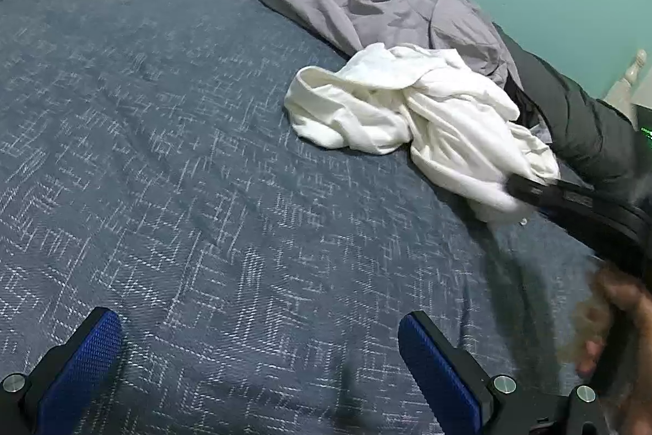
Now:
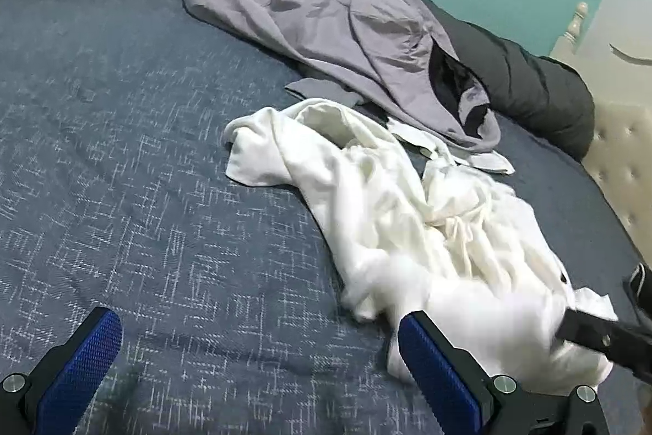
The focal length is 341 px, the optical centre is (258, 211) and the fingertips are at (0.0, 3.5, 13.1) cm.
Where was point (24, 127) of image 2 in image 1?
[75, 100]
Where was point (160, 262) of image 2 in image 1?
[234, 294]
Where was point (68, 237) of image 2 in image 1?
[120, 248]
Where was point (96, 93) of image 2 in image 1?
[162, 72]
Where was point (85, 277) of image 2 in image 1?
[140, 303]
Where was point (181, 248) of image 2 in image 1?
[258, 278]
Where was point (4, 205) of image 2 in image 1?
[42, 194]
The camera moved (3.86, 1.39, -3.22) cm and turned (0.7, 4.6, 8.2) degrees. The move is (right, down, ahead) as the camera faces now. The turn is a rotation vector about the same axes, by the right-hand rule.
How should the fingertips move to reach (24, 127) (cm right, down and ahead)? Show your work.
Same point in image 1: (75, 100)
Lens distortion: too large to triangulate
Depth by eye ≈ 22.7 cm
Right of the camera ≈ -19.3 cm
Down from the camera ≈ -6.9 cm
Offset = (right, down, depth) - fingertips = (-19.3, -6.9, 22.7) - (0.0, 3.5, 13.1) = (-19.3, -10.4, 9.6) cm
Between the fingers? no
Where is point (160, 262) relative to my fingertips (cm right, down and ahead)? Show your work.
Same point in image 1: (234, 294)
Lens distortion: small
Corrected for the turn = (234, 294) rotated by (-0.7, -4.6, -8.2) degrees = (219, 304)
Parallax in x = 219 - 160 = 59 px
Pixels from centre = 219 - 258 = -39 px
Depth = (focal length * move right - pixels from centre * move ahead) / parallax = (341 * 3.86 - (-39) * (-3.22)) / 59 = (1316.26 - 125.58) / 59 = 1190.68 / 59 = 20.2 cm
Right of the camera ≈ -6.0 cm
Down from the camera ≈ 3.1 cm
Offset = (right, down, depth) - fingertips = (-6.0, 3.1, 20.2) - (0.0, 3.5, 13.1) = (-6.0, -0.4, 7.1) cm
Between the fingers? no
